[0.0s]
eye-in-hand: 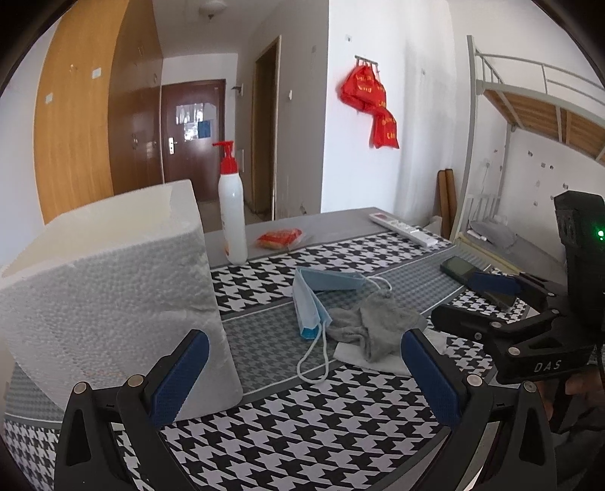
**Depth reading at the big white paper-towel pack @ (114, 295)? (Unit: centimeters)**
I'd say 8.2 centimeters.

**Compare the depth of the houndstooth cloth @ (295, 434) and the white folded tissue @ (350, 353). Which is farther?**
The white folded tissue, I'd say.

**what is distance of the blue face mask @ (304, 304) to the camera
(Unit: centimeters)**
Close to 25.8 centimeters.

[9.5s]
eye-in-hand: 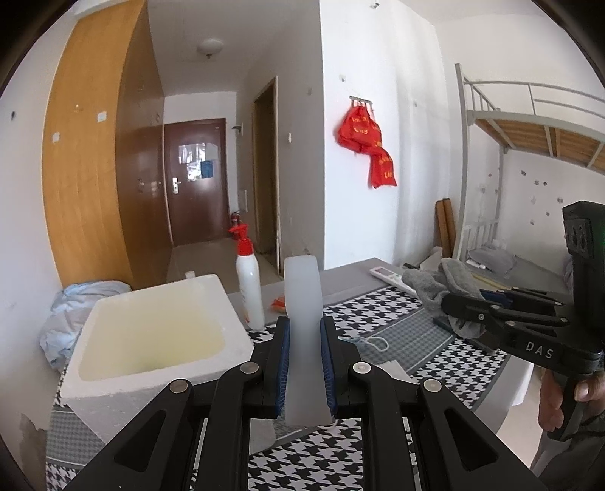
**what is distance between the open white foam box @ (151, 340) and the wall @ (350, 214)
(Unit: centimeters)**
That's roughly 150.4 centimeters.

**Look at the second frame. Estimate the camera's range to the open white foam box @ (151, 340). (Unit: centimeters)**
Its depth is about 24.9 centimeters.

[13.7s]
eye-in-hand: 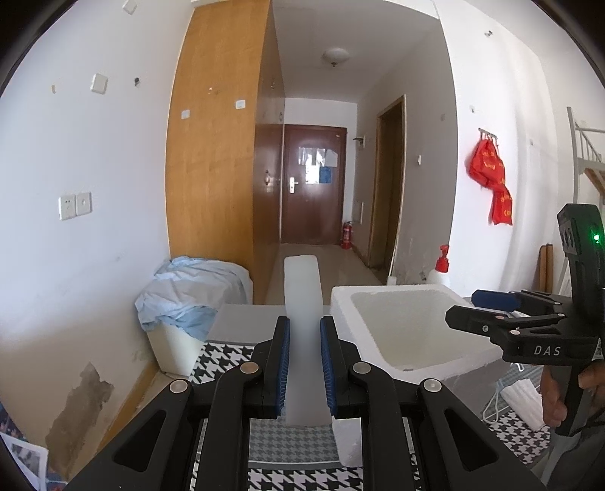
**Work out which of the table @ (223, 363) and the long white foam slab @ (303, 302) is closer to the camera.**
I'd say the long white foam slab.

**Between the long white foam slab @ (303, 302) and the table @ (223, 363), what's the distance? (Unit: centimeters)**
Around 30.6 centimeters.

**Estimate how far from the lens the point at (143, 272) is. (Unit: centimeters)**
About 106.7 centimeters from the camera.

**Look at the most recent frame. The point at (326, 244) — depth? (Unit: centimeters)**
About 399.8 centimeters.

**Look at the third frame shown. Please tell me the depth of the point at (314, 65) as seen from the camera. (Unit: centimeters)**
201.8 centimeters.

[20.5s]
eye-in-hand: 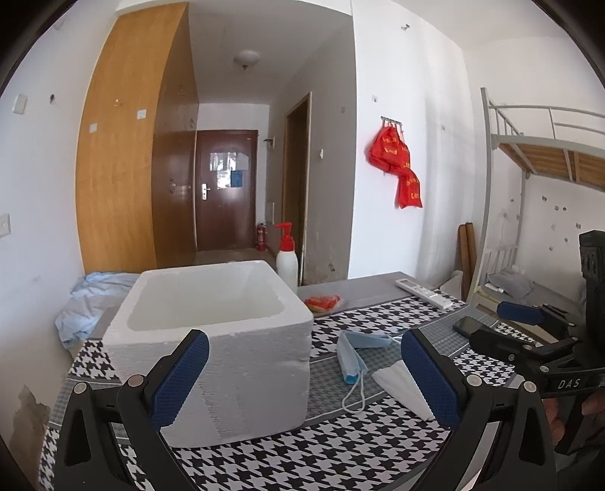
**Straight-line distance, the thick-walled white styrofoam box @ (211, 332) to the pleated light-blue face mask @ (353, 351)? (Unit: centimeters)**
Around 23.5 centimeters, point to point.

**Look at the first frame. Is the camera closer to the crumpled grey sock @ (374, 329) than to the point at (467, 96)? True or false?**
true

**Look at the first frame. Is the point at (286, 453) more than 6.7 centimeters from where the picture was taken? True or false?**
true

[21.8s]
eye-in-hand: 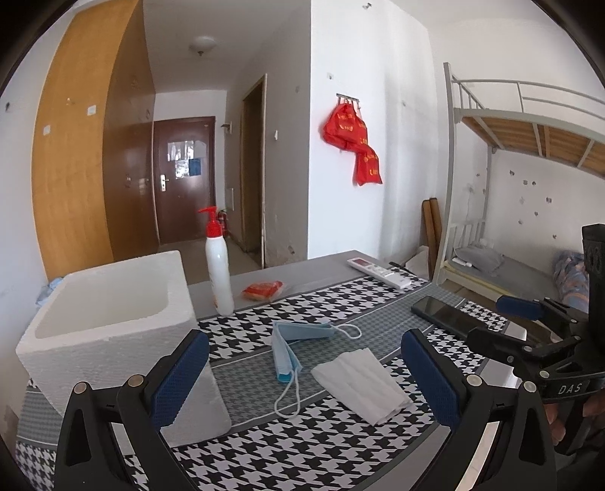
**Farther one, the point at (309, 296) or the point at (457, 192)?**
The point at (457, 192), it's more distant.

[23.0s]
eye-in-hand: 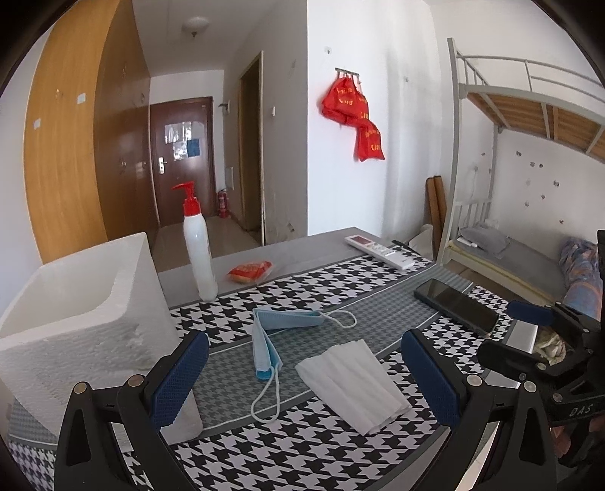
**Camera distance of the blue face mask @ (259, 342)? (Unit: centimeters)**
It's 26.0 centimeters away.

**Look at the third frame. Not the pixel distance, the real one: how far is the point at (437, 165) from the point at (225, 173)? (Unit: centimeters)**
My estimate is 144.9 centimeters.

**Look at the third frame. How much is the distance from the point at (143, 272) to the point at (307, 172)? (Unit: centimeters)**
Close to 311.8 centimeters.

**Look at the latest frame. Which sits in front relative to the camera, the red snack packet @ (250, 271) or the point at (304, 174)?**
Going with the red snack packet @ (250, 271).

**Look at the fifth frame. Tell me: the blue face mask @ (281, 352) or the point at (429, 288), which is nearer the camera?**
Pretty sure it's the blue face mask @ (281, 352).

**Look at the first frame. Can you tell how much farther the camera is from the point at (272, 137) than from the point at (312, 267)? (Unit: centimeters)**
The point at (272, 137) is 161.6 centimeters farther back.

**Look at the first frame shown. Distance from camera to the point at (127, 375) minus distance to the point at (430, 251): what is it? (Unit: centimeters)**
Roughly -34.4 centimeters.

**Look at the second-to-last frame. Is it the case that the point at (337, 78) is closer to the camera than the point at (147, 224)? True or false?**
true

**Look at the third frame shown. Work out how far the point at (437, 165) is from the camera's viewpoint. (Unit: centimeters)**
It's 138.1 centimeters away.

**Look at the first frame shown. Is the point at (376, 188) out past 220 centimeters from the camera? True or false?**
false

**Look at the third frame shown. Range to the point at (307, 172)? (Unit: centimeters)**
That's 360.8 centimeters.

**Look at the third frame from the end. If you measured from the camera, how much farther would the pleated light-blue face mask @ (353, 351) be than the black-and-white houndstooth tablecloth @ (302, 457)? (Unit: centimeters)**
13.6 centimeters.

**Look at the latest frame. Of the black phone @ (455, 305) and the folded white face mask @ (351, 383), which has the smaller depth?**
the folded white face mask

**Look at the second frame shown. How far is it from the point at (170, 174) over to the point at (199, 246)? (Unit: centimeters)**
approx 126.6 centimeters

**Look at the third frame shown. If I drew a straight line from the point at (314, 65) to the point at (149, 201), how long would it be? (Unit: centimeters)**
Straight line: 242.0 centimeters.

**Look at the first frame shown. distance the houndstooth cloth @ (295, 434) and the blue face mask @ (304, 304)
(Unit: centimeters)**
It's about 14.2 centimeters.

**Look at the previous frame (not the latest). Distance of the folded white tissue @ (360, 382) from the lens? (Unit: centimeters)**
Looks like 26.4 centimeters.

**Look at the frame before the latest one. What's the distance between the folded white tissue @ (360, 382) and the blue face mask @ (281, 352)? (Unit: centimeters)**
Best guess: 11.1 centimeters.

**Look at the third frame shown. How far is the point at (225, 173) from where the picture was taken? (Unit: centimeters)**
Maybe 124.0 centimeters.

